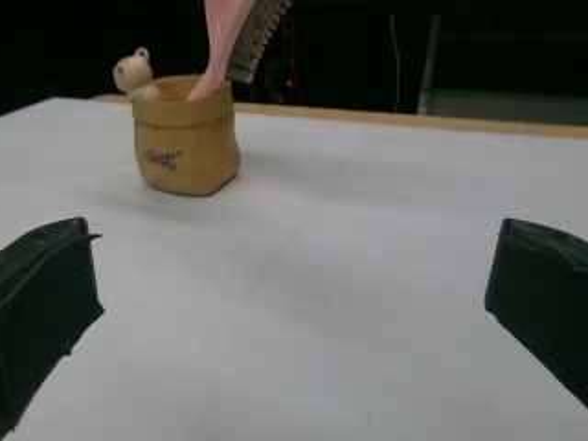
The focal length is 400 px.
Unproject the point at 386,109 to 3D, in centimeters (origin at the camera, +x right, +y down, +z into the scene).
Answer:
(39.1, -47.4, 174.4)

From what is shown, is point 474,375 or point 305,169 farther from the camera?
point 305,169

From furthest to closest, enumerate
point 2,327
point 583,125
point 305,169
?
point 583,125
point 305,169
point 2,327

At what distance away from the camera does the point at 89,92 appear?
1.435 m

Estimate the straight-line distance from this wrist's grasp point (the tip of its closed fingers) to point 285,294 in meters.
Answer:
0.106

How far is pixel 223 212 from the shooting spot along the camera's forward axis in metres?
0.288

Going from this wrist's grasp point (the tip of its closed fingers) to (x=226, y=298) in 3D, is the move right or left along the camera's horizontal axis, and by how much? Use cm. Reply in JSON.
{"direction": "left", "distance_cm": 3.4}

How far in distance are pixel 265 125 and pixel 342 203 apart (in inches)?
7.47

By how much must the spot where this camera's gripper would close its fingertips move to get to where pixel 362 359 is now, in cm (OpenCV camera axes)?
(3.2, 5.4, 6.6)

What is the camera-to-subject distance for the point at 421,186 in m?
0.311

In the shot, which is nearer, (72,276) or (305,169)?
(72,276)

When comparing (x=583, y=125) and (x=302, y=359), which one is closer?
(x=302, y=359)

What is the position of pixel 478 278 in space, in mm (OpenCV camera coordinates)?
(97, 31, 222)

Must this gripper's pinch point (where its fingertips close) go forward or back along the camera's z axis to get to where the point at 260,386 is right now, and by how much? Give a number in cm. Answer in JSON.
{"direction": "forward", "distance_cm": 5.4}

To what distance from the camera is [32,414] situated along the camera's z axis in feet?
0.507

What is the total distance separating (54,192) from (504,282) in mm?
348

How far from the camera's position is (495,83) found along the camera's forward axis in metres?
1.574

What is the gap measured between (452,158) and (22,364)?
347mm

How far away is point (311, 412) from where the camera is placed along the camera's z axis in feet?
0.515

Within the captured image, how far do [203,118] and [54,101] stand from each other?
0.441m

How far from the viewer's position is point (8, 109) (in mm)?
1188

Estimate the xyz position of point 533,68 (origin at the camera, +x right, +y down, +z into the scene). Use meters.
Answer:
(0.853, -0.543, 1.506)

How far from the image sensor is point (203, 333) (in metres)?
0.191

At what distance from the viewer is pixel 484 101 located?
1.611m

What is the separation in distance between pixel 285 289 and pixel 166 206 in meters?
0.132

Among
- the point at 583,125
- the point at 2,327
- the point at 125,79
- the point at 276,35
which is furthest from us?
the point at 276,35

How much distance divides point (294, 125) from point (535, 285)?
1.246 ft
